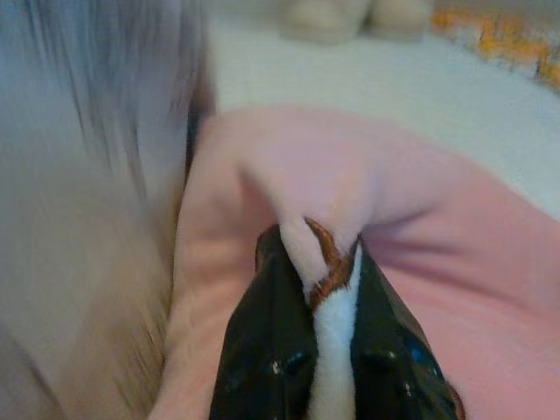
How far does the camera sit from point [296, 201]? Answer in inches. 3.1 inches
What's the range from the camera to point [433, 233]? Answer in inches. 4.9 inches
If you measured from the camera, how much farther would point [493, 320] be than point [360, 367]? Answer in inches. 2.3 inches
Estimate the distance between the camera and point [441, 46]. Answer in inches. 36.4 inches
Distance of point [487, 237] relative to point [441, 46]? Answer in inches. 38.0 inches
distance from camera to point [487, 237]? Answer in inches. 5.3 inches
